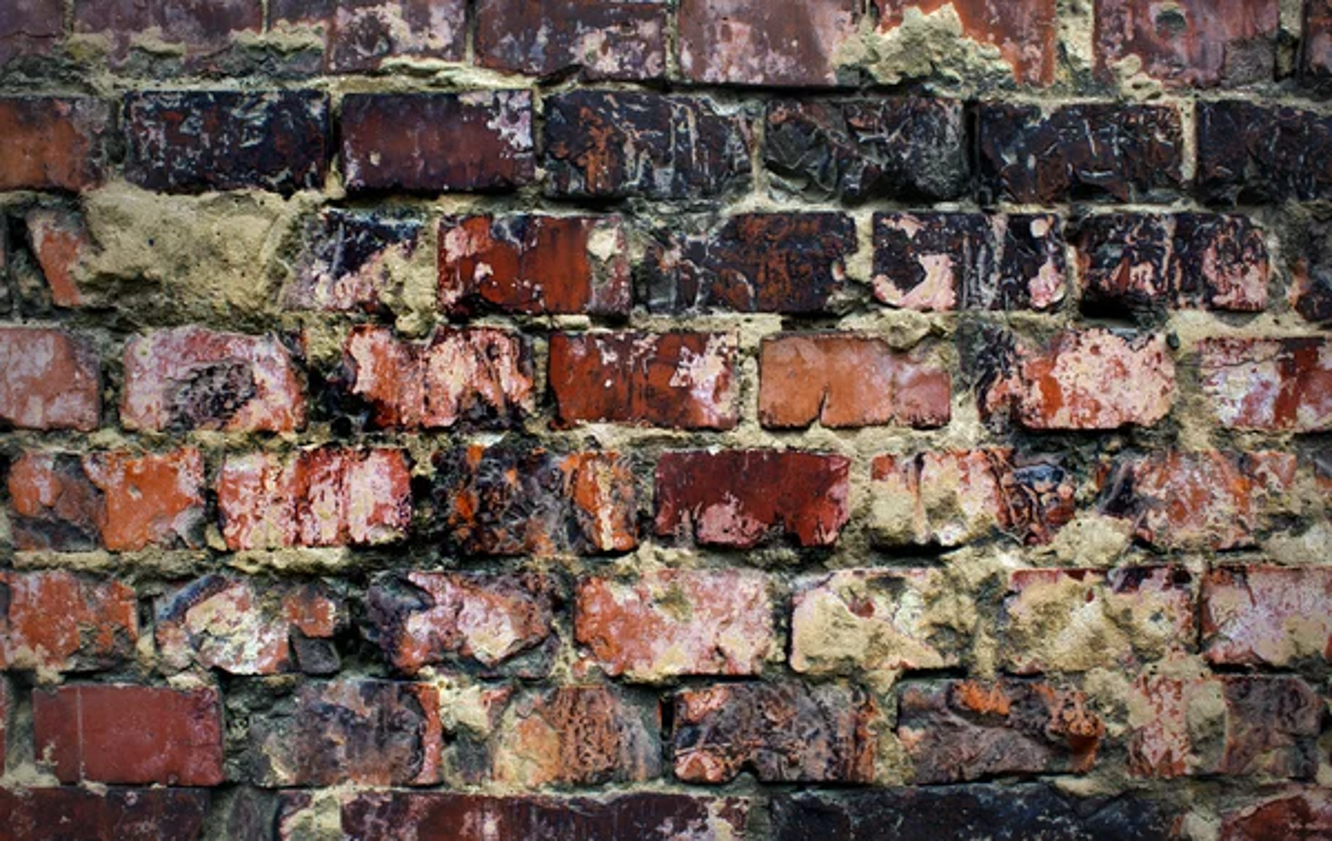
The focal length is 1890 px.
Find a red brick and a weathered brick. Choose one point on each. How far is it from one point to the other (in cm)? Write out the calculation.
Red brick: at (678, 624), depth ≈ 114.6 cm
Weathered brick: at (642, 147), depth ≈ 114.8 cm
Gap across the image ≈ 29.1 cm
Depth gap = 114.8 - 114.6 = 0.2 cm
Distance = sqrt(gap across the image^2 + depth gap^2) = sqrt(29.1^2 + 0.2^2) = 29.1 cm
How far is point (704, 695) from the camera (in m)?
1.150
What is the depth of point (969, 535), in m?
1.158
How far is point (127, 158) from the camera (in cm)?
114.8
